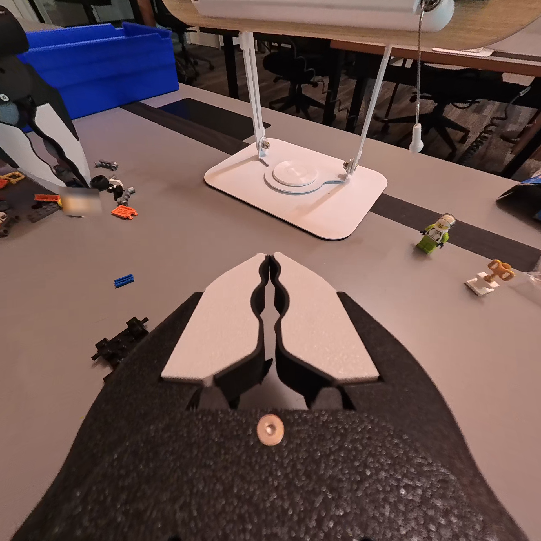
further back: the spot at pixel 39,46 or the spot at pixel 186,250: The spot at pixel 39,46
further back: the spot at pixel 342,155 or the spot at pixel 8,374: The spot at pixel 342,155
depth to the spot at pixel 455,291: 213 mm
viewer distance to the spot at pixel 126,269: 229 mm
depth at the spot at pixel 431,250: 238 mm
